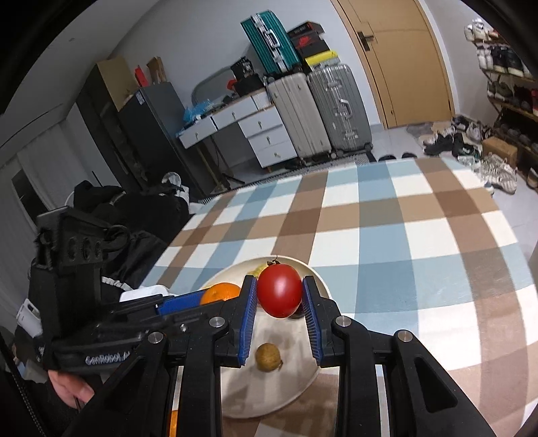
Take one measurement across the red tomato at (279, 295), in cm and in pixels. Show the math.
True size ≈ 3.3 cm
Endpoints: (277, 263), (281, 317)
Size in pixels = sqrt((281 - 277)^2 + (317 - 263)^2) = 54 px
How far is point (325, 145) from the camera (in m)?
1.544
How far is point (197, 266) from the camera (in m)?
0.368
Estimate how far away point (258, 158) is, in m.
1.743
